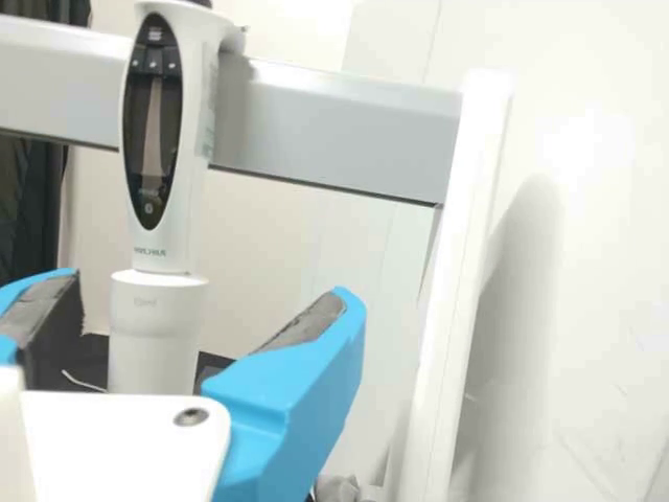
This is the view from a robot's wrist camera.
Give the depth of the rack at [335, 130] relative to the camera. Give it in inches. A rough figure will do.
8 in.
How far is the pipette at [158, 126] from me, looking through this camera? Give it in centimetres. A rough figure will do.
18 cm.
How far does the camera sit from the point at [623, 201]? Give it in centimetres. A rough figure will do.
19 cm.
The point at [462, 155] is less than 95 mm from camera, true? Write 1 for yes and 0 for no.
0
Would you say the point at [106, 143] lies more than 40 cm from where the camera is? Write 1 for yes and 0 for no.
0
